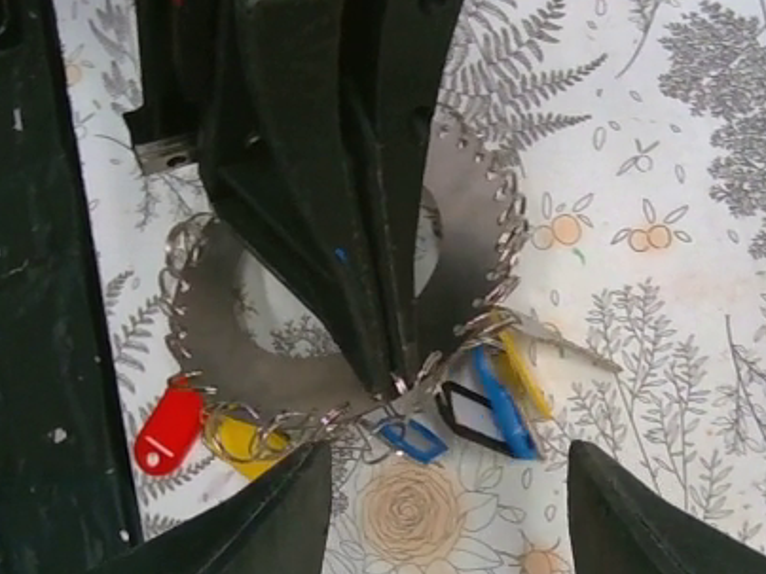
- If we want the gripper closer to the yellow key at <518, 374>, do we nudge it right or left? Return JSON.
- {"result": "right"}
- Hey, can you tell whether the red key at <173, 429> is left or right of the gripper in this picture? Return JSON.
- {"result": "left"}
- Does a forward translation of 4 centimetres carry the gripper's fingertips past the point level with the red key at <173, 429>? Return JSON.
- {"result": false}
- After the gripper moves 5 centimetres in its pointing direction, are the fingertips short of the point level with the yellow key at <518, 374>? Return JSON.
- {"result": true}
